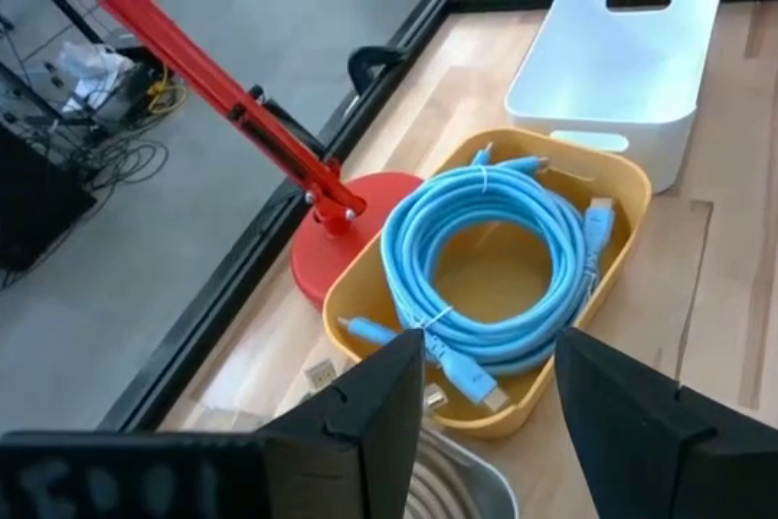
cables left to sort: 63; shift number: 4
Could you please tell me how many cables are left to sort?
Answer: There are 63 cables left to sort.
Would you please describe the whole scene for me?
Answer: A wooden tabletop holds a yellow bin with coiled blue cables in it, next to a pale, empty-looking bin and a red stand with a round base. Black gripper fingers reach in from the bottom of the view, near a container of grey cable. Beyond the table's black edge is a grey floor with dark equipment and tangled cables.
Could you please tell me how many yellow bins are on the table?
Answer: There is one yellow bin on the table.
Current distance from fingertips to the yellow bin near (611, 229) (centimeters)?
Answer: 24.0cm
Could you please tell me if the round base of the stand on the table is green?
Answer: No, it is red.
